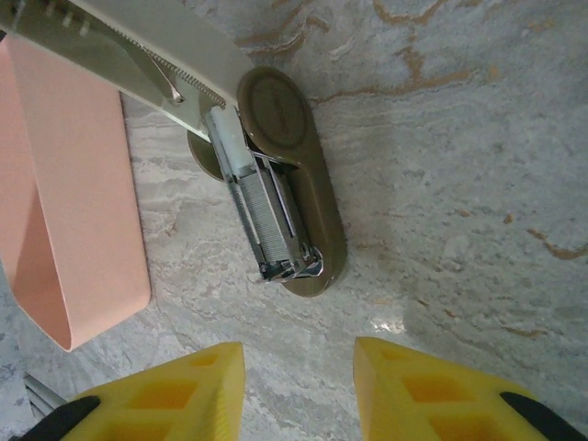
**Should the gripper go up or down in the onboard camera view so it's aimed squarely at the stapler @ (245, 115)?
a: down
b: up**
b

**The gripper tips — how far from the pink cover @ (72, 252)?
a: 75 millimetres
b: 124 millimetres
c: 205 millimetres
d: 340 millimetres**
b

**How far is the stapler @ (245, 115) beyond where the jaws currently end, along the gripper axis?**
21 millimetres

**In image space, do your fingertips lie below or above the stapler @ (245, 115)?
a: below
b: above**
a

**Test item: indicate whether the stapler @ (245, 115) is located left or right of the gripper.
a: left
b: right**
a

